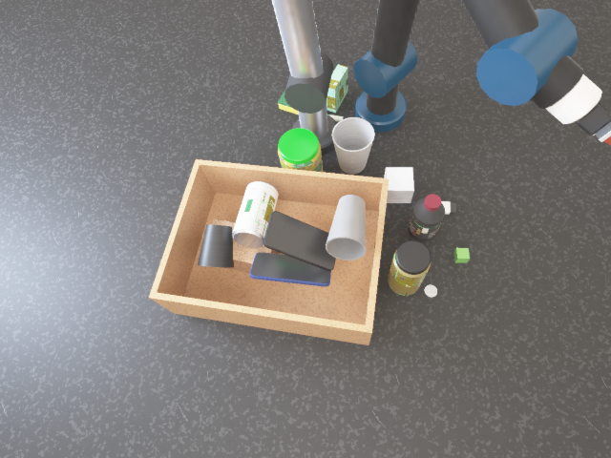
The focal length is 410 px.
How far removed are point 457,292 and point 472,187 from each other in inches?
9.70

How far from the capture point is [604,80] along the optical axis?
1.00 meters

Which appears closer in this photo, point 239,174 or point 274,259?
point 274,259

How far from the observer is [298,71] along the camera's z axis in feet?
2.55

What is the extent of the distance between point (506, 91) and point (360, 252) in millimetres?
347

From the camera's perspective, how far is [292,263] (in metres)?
0.78

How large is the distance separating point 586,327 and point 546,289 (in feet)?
0.30

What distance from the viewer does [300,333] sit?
0.80 meters

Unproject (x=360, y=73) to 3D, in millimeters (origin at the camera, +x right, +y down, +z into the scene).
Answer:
(117, -332, 885)

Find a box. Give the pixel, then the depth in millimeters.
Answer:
(337, 88), 976 millimeters

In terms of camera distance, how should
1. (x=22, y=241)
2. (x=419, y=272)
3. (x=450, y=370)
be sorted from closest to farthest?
(x=419, y=272) → (x=450, y=370) → (x=22, y=241)

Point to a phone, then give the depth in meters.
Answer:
(287, 270), 0.765 meters

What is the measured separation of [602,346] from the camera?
753 mm

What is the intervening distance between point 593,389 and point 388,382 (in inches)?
13.94

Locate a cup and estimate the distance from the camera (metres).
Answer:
(347, 228), 0.727 metres

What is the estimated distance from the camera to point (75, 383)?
2.662ft

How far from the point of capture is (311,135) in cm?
84.1

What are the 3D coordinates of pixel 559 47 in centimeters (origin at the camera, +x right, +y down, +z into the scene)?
(34.5, -24.7, 56.2)

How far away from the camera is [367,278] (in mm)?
845

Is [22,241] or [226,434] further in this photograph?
[22,241]
